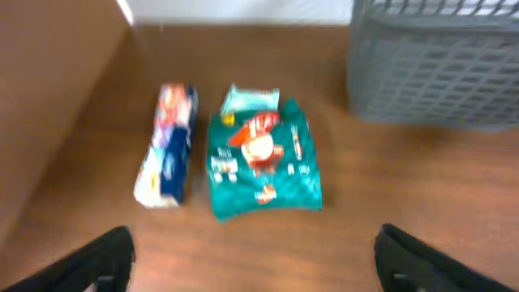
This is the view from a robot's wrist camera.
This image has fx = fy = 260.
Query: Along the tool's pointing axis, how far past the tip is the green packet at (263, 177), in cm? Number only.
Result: 31.5
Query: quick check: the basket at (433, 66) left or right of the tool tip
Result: right
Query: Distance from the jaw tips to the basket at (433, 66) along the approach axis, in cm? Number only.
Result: 33.3
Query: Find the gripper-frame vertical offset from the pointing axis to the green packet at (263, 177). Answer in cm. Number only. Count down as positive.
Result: 17.6
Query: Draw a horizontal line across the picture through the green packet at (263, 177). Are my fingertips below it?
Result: yes
